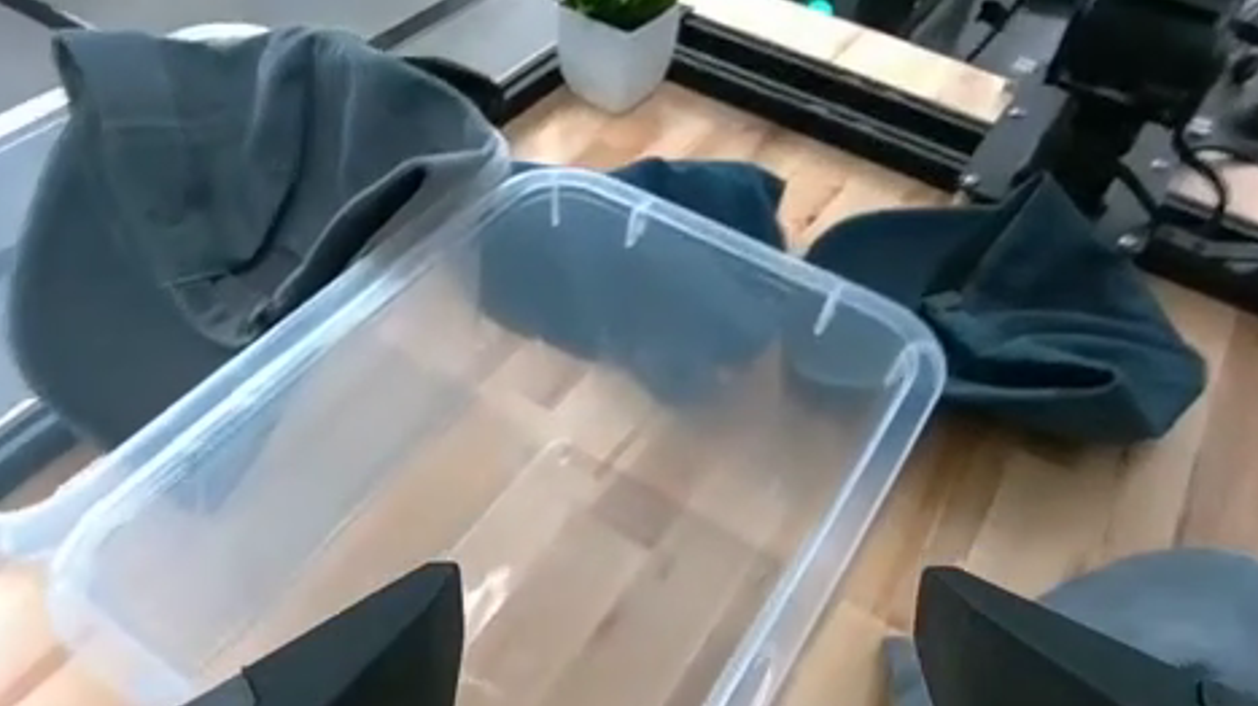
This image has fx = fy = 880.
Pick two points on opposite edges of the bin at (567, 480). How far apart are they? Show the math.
Physical size ≈ 20.2 cm
Edges: (224, 369), (776, 697)
Size in the image = √((776 - 224)² + (697 - 369)²) = 642 px
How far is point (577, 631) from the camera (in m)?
0.400
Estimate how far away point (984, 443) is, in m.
0.487
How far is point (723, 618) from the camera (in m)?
0.409
